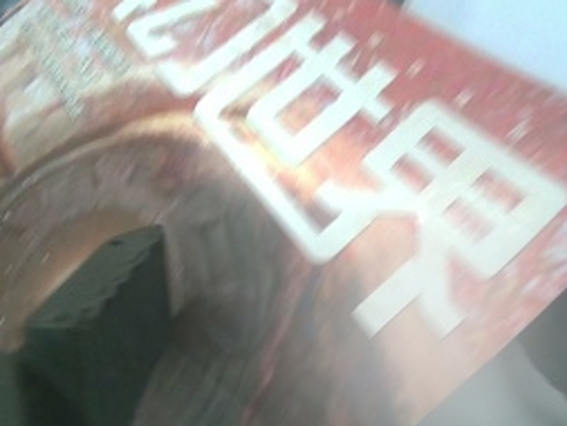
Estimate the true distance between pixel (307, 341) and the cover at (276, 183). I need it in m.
0.038 m

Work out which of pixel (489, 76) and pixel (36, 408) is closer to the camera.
Pixel (36, 408)

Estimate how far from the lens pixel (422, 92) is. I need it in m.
0.113 m

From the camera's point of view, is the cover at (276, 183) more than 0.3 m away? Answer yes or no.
No

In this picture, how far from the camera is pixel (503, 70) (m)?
0.109 m

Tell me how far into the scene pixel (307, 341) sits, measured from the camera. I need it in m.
0.100 m

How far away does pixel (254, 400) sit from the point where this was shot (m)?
0.094 m

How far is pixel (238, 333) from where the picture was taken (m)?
0.106 m

